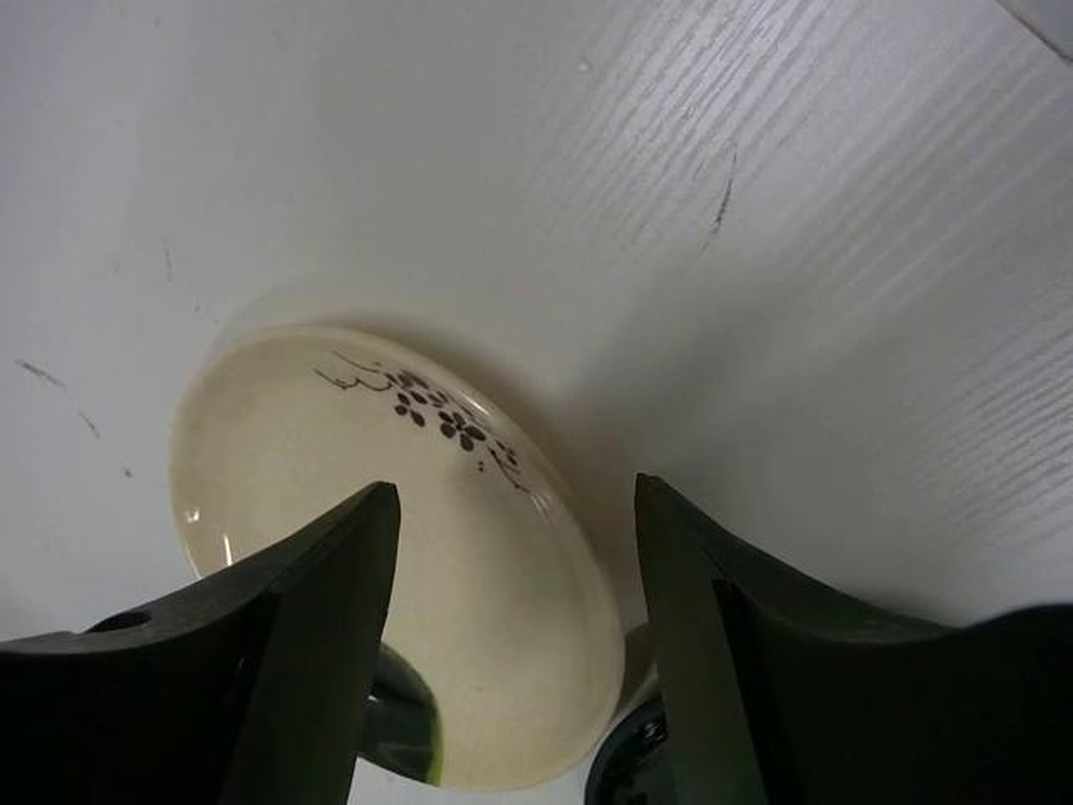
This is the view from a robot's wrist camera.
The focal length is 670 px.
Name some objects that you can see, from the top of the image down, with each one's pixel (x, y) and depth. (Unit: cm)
- cream oval plate: [502, 604]; 19.0 cm
- dark green object: [399, 735]; 21.8 cm

